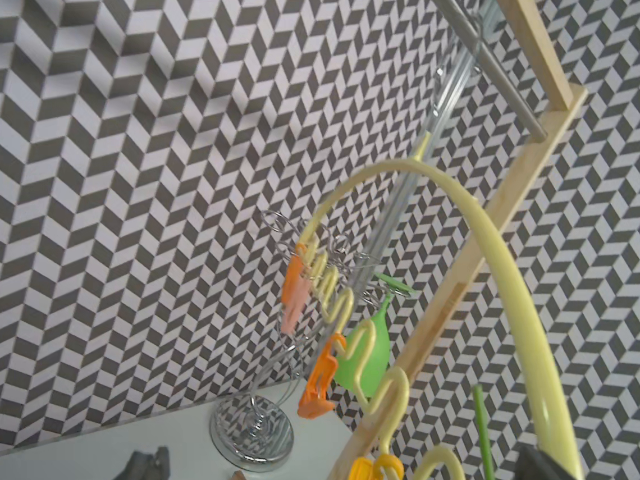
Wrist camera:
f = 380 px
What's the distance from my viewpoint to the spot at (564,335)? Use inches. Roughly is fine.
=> 24
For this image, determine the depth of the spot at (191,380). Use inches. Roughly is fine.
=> 25
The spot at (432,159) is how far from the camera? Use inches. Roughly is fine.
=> 30
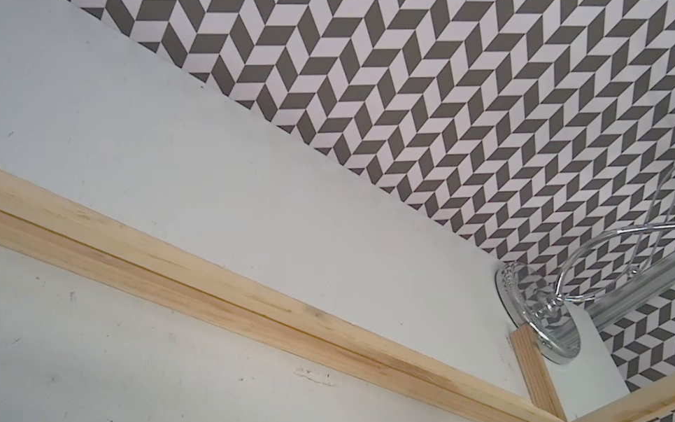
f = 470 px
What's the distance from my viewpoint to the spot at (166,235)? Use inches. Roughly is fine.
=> 13
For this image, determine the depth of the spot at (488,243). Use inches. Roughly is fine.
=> 27
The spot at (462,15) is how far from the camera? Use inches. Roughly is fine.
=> 20
